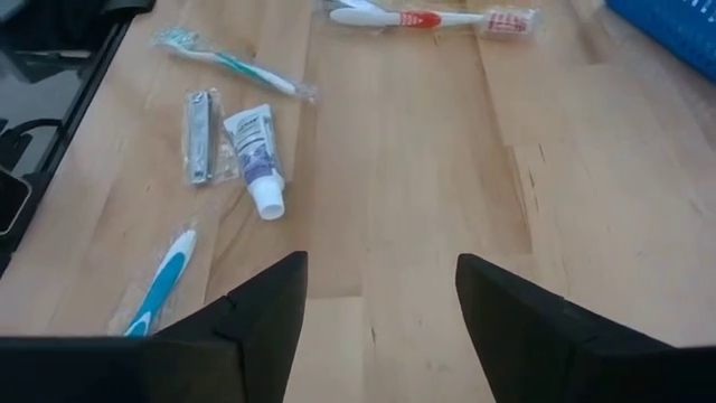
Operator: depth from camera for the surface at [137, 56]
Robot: About 342mm
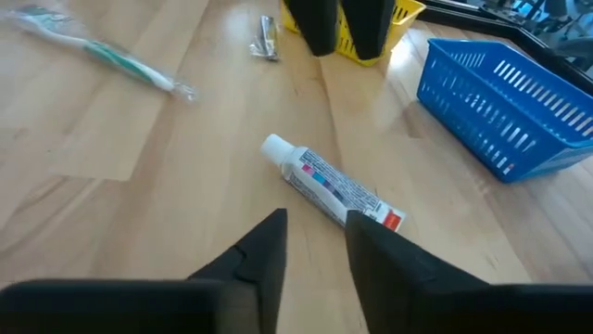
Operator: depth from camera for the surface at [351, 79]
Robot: About 318mm
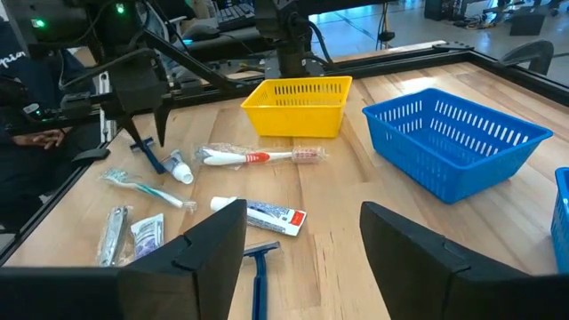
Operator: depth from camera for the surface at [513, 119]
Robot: About 294mm
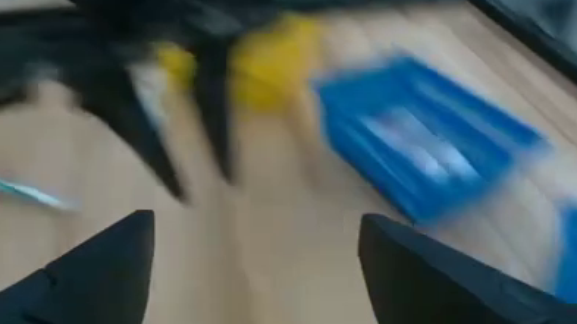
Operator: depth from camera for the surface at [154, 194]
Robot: About 389mm
